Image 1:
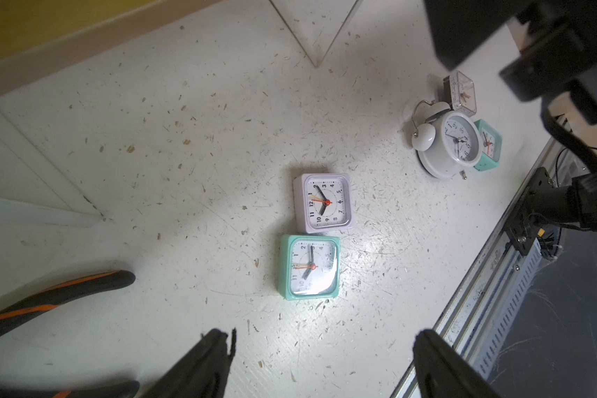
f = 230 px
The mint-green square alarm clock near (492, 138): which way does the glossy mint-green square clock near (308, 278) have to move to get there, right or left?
right
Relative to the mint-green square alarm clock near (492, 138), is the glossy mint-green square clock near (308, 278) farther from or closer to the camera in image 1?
closer
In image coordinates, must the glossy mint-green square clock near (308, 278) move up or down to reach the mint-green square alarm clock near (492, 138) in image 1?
up
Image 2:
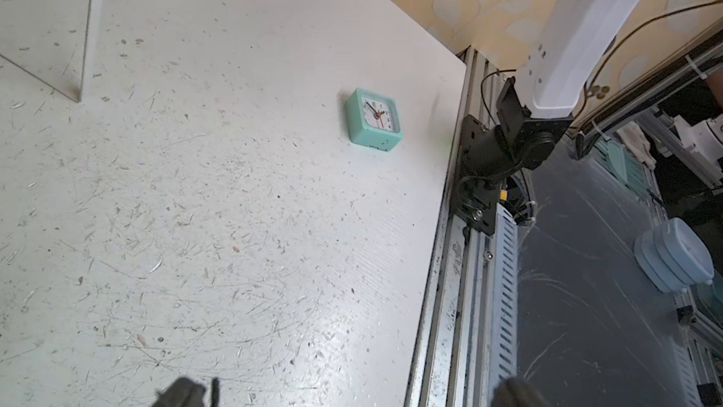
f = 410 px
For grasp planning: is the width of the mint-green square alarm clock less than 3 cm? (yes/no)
No
